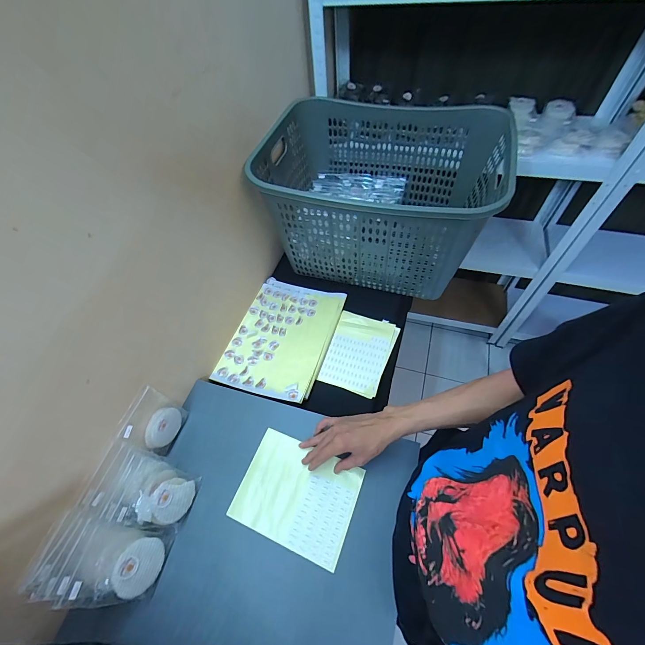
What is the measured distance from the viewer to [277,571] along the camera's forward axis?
0.544m

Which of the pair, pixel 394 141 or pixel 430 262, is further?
pixel 394 141

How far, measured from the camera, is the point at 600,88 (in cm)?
98.9

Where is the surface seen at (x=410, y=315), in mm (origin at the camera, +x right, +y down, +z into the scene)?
(487, -38, 1731)

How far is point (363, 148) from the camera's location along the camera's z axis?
39.23 inches

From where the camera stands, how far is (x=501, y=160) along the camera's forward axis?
2.498 feet

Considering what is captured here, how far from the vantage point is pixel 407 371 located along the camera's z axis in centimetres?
167.3

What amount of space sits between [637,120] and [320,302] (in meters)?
1.147

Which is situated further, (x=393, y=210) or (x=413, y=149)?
(x=413, y=149)

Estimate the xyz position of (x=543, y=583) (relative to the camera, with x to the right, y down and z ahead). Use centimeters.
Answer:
(14.7, 17.3, 20.8)

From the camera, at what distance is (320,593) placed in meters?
0.538

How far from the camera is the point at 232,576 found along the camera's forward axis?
528 mm

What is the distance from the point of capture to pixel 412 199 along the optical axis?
1.040 meters

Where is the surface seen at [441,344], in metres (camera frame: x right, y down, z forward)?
(0.679, 0.125, 1.792)

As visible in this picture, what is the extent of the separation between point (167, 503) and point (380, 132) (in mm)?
1073

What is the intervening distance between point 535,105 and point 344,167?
26.10 inches

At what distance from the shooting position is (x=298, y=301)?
91.3cm

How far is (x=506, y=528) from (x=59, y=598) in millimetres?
583

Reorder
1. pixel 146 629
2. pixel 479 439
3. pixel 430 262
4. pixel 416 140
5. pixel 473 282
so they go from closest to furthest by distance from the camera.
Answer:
pixel 479 439, pixel 146 629, pixel 430 262, pixel 416 140, pixel 473 282

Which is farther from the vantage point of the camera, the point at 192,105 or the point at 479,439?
the point at 192,105

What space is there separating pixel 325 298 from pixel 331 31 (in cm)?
79.7

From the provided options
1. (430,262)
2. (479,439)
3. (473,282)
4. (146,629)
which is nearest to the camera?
(479,439)

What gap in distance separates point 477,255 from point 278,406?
3.620ft
